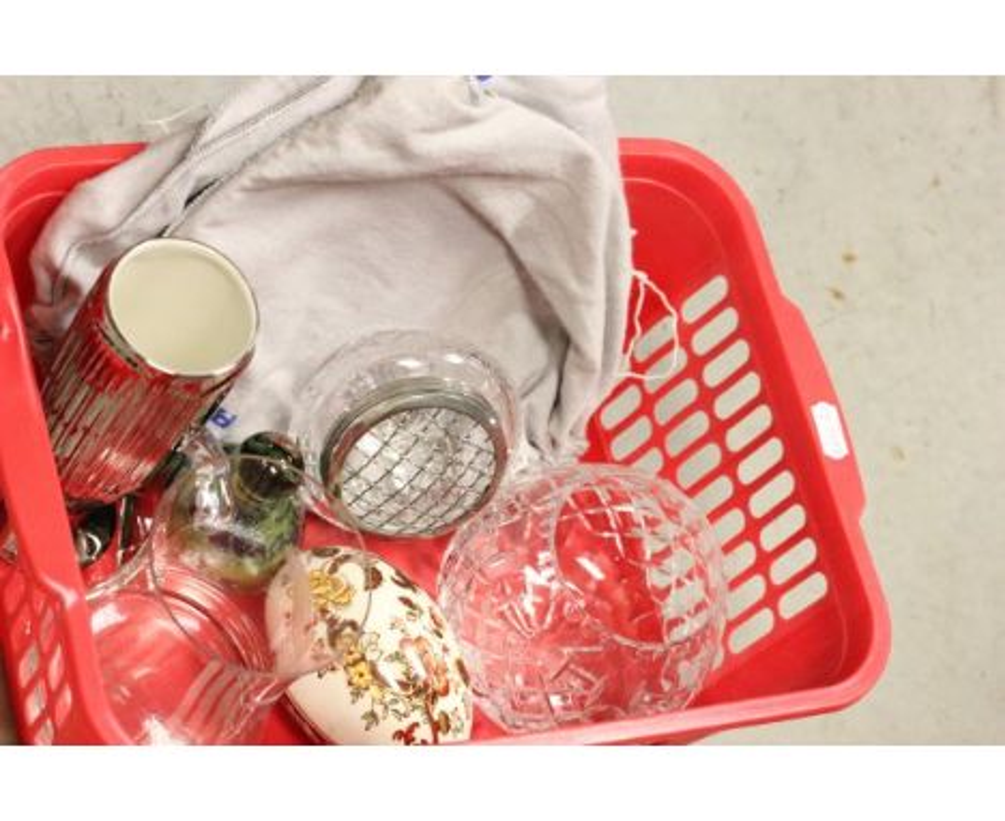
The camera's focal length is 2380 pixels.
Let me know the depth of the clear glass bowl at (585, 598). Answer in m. approx. 1.271 meters
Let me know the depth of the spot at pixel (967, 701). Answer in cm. approx. 139.4 centimeters
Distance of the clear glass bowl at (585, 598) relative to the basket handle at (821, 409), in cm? approx. 16.1 centimeters
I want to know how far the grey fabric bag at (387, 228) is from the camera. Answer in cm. approx. 120.6 centimeters
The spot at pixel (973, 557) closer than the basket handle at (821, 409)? no
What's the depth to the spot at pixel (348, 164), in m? approx. 1.150 meters
